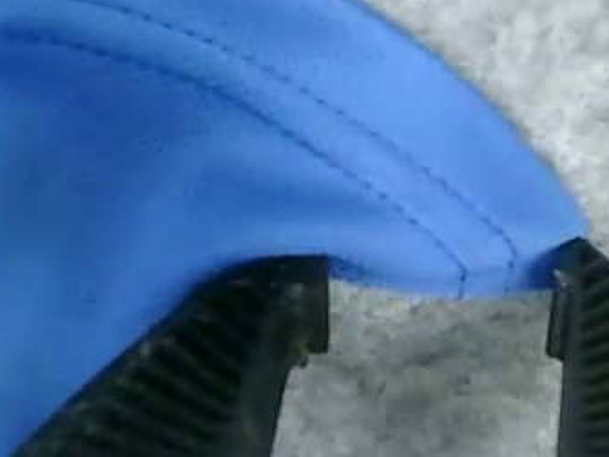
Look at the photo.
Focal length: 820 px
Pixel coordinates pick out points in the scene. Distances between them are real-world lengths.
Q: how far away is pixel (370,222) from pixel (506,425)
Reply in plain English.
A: About 1.9 inches.
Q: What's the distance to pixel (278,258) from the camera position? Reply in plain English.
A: Roughly 4.9 inches.
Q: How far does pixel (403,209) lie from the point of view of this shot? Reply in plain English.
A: The depth is 4.5 inches.
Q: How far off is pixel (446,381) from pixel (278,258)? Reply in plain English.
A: Somewhere around 1.4 inches.
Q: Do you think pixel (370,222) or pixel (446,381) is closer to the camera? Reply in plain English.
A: Pixel (370,222) is nearer the lens.
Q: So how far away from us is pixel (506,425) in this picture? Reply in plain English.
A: Maybe 5.5 inches.
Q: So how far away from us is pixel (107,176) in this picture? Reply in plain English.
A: Looks like 4.8 inches.
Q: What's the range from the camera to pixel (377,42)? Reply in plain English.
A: Close to 4.1 inches.
